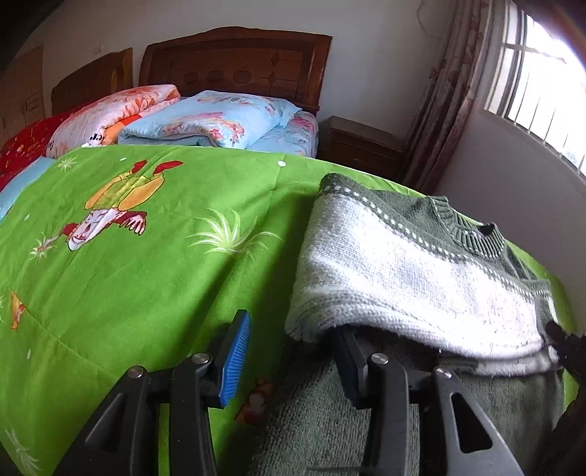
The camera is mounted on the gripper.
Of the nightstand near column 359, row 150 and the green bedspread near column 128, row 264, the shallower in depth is the green bedspread.
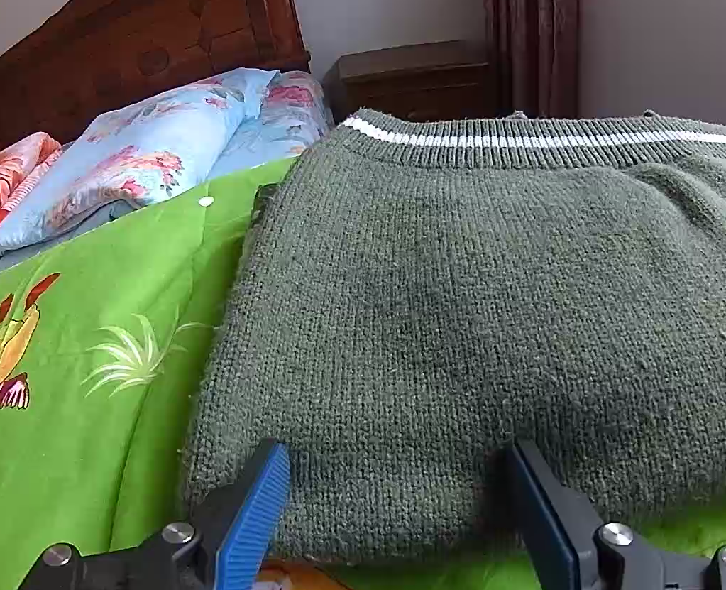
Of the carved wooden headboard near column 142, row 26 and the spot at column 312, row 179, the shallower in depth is the spot at column 312, row 179.
